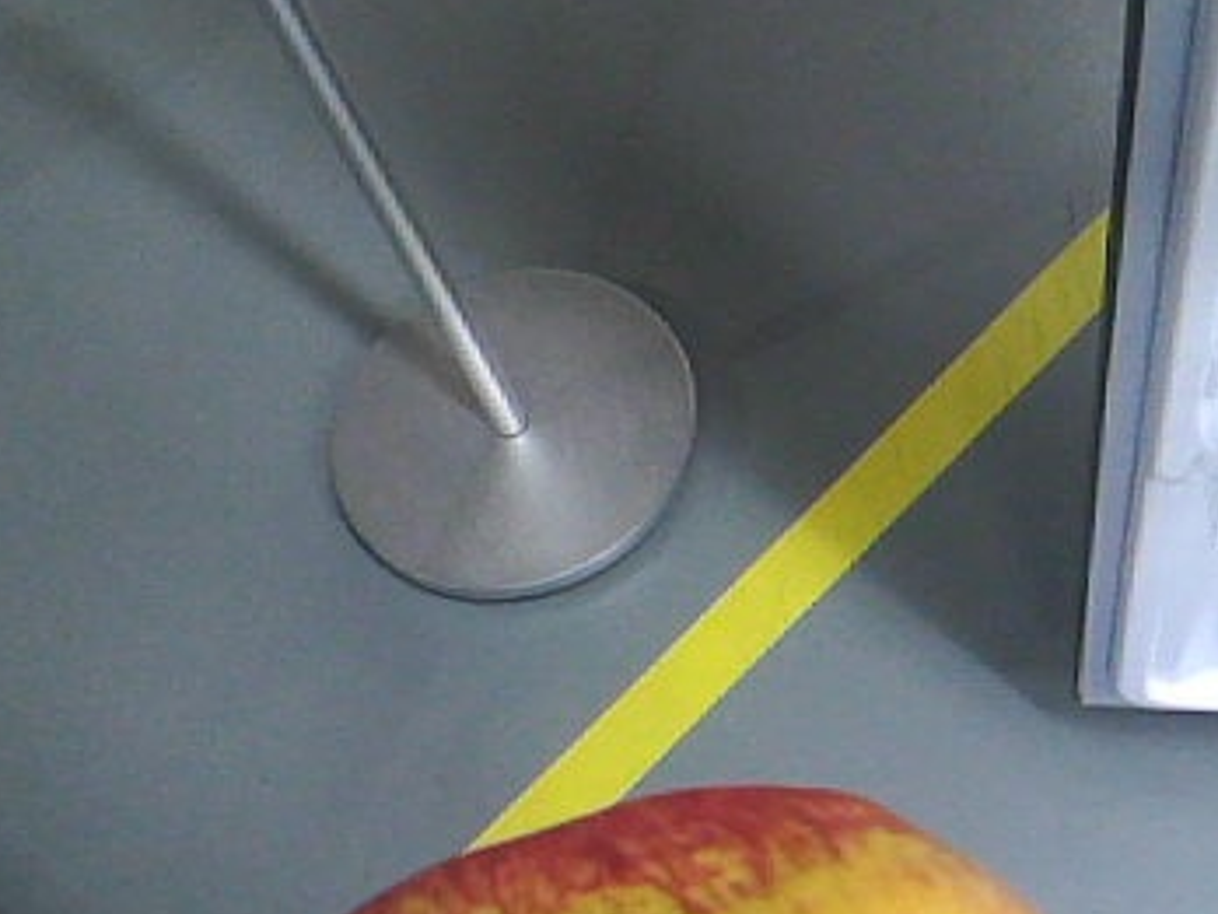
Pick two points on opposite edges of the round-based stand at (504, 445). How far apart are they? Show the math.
Actual size: about 27.5 cm
Edges: (360, 533), (677, 340)
Apparent size = sqrt((677 - 360)^2 + (533 - 340)^2) = 371 px
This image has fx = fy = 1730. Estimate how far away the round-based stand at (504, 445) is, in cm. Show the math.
Distance = focal length * actual size / apparent size = 1730 * 27.5 / 371 = 128.2 cm
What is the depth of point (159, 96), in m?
1.534
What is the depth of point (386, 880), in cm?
117.6
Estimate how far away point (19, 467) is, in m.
1.376
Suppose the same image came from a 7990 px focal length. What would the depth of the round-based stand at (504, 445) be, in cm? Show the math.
Distance = focal length * actual size / apparent size = 7990 * 27.5 / 371 = 592.3 cm
